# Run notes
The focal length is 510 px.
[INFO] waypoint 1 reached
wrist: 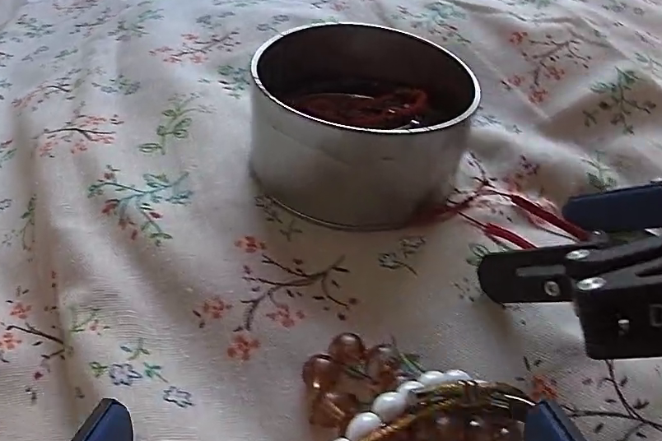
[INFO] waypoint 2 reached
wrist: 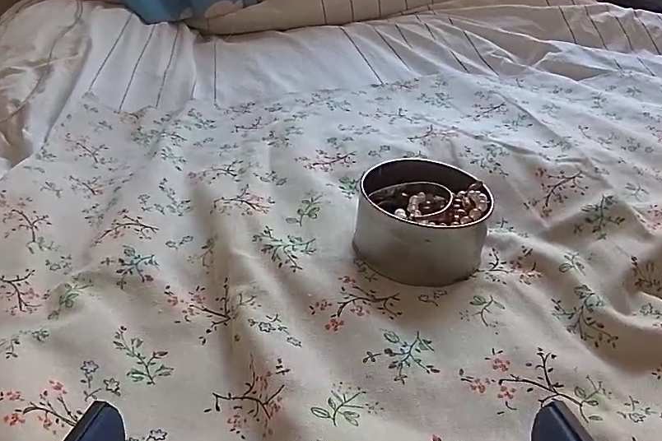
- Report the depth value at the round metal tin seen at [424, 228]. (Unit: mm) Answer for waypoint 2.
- 322 mm
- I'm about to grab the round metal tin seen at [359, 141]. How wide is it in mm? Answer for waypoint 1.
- 87 mm
